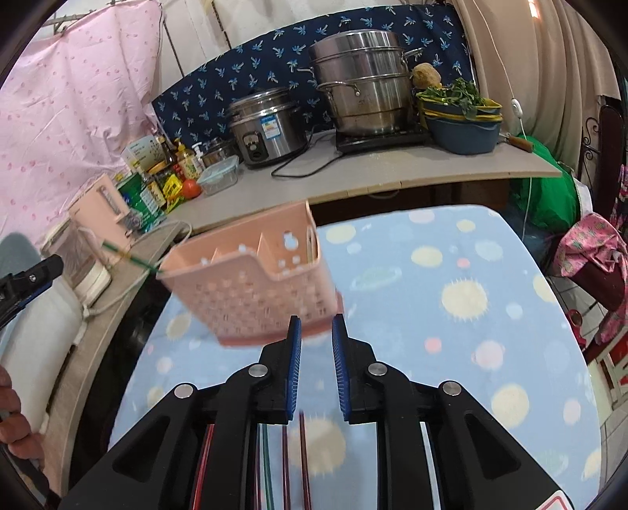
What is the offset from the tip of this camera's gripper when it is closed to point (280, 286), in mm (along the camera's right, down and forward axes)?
(-36, -13, 109)

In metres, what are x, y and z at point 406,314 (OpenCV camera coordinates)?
(0.108, 0.061, 0.273)

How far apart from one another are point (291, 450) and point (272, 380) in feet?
0.613

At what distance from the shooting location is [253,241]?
275 mm

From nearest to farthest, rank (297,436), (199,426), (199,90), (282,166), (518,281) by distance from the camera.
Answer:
(199,426)
(297,436)
(518,281)
(282,166)
(199,90)

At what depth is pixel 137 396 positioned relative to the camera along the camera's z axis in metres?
0.277

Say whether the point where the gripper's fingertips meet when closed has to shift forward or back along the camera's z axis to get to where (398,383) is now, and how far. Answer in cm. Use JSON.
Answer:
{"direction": "back", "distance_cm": 6.1}

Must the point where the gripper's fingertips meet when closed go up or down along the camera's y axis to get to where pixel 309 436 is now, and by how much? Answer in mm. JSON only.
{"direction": "down", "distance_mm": 136}

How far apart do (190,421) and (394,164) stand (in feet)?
1.982

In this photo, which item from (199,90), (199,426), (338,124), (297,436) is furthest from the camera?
(199,90)

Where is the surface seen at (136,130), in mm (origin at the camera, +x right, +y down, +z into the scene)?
(-838, -620, 770)

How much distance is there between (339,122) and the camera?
2.080 feet

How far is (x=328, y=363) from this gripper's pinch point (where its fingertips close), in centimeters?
15.1

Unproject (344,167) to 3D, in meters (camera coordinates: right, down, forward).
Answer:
(0.073, -0.246, 0.589)

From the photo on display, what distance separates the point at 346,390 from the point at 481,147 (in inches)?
26.34

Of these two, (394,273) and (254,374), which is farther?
(394,273)

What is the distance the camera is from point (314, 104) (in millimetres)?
869

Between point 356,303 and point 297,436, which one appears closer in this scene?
point 297,436

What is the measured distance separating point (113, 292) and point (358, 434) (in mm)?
574

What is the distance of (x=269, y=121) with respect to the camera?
0.662 metres

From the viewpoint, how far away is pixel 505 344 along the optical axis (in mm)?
196

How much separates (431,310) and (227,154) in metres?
0.950

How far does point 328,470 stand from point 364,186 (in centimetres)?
48.2

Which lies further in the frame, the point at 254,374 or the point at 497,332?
the point at 497,332

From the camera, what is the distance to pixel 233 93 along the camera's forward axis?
818 millimetres

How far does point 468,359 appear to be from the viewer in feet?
0.669

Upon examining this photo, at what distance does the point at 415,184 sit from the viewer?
1.513ft
